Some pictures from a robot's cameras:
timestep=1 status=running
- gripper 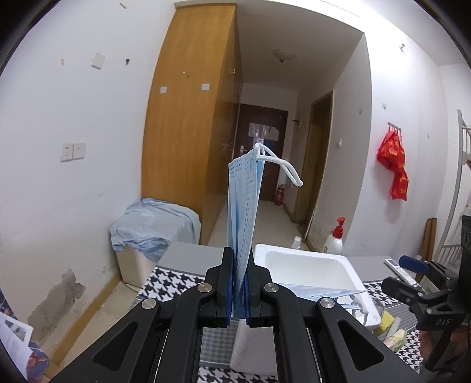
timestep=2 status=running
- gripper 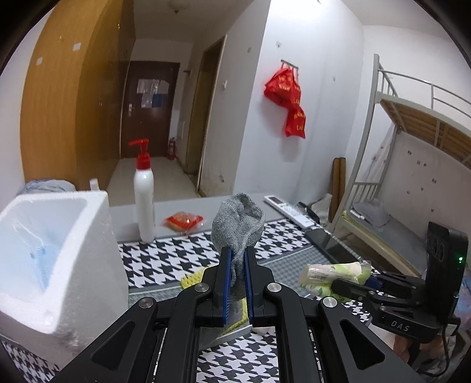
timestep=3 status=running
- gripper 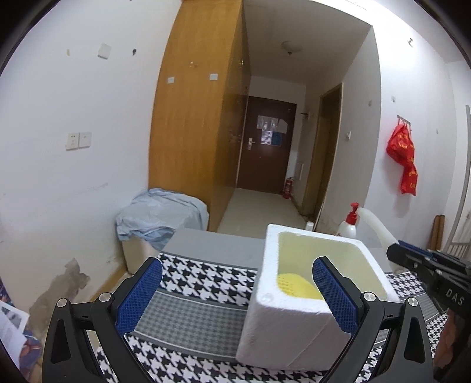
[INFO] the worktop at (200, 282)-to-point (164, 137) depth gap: 964 millimeters
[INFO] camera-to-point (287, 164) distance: 3761 millimeters
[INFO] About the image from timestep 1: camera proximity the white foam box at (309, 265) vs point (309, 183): the white foam box at (309, 265)
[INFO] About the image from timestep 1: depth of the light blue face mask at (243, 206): 98 millimeters
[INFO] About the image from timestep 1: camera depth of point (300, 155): 3009 millimeters
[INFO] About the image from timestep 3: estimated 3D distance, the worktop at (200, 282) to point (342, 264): 285 millimeters
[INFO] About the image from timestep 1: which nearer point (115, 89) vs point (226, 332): point (226, 332)
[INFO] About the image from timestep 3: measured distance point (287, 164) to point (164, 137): 2996 millimeters
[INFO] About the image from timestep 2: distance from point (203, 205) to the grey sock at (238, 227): 391 millimeters
